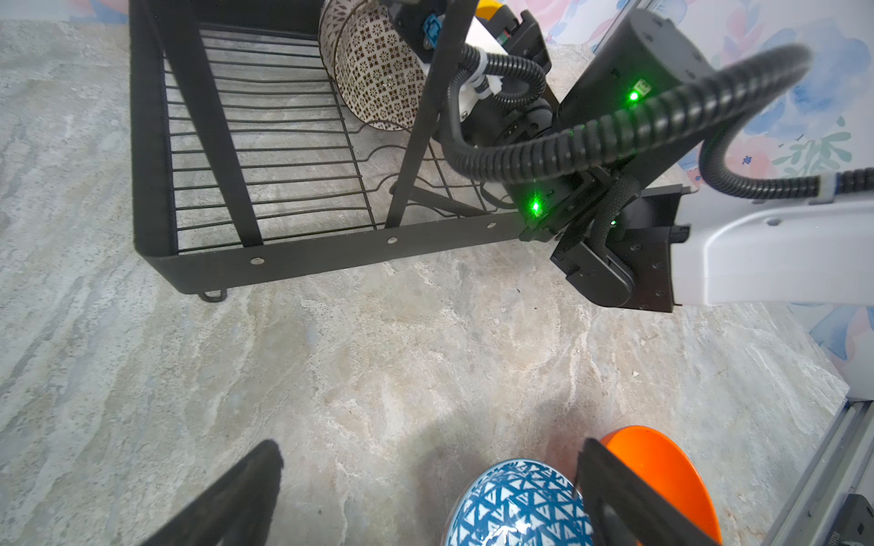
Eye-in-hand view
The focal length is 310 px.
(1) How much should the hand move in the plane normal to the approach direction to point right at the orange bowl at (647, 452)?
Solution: right by 18.5 cm; down by 14.8 cm
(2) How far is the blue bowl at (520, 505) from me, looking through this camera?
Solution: 22.9 cm
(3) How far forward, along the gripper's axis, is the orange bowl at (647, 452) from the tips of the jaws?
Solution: 10.5 cm
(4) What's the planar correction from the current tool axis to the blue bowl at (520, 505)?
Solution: right by 6.9 cm; down by 15.6 cm
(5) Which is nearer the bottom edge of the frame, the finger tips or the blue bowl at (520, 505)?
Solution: the blue bowl at (520, 505)
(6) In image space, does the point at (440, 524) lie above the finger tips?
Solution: no
